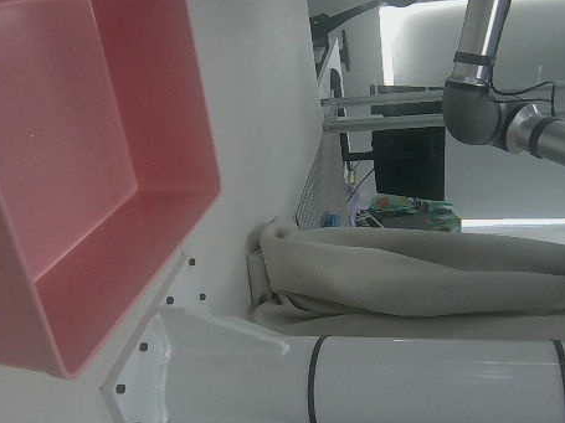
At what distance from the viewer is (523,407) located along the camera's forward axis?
572 millimetres

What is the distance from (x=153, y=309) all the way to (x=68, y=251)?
168 mm

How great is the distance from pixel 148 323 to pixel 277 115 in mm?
734

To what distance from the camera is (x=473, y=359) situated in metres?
0.61

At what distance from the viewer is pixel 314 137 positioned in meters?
1.69

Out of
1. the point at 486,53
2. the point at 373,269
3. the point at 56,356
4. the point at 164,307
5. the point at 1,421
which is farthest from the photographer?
the point at 486,53

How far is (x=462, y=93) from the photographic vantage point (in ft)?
3.99

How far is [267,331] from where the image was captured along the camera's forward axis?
690mm

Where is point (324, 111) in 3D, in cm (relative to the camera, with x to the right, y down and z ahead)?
(14.8, -35.3, 200.6)

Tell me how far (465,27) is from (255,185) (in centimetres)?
55.9

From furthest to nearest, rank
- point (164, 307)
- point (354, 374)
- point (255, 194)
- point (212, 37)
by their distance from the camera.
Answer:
point (255, 194)
point (212, 37)
point (164, 307)
point (354, 374)

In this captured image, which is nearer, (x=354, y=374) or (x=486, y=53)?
(x=354, y=374)

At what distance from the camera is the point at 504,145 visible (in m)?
1.28

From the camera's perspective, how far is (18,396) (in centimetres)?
46.8

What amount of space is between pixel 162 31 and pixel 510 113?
90.4cm

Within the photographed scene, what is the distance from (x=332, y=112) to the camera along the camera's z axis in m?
2.01

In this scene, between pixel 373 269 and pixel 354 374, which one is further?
pixel 373 269

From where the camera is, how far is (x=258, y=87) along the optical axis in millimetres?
1156

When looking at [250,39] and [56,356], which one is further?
[250,39]

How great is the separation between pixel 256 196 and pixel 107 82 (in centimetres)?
53.3

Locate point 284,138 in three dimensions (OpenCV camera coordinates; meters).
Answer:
(0.006, -0.173, 1.345)

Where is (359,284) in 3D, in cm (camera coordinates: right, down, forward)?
(13.3, 12.7, 98.9)

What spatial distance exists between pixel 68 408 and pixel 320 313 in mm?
584
